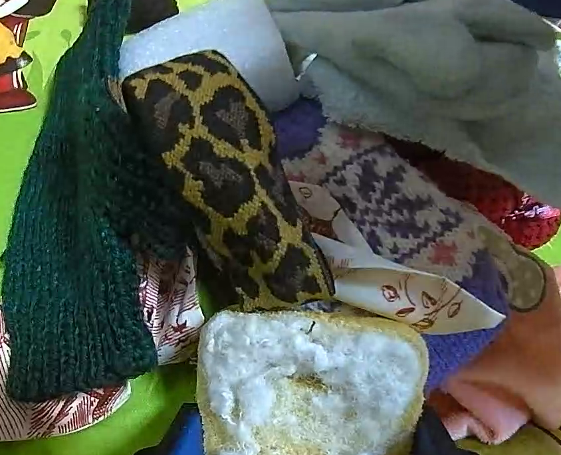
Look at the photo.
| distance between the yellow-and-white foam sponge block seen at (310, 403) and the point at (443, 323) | 5.0 centimeters |
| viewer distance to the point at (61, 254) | 11.7 centimeters |
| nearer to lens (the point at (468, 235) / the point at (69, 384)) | the point at (69, 384) |
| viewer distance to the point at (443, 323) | 11.7 centimeters |
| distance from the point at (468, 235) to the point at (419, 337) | 4.9 centimeters |
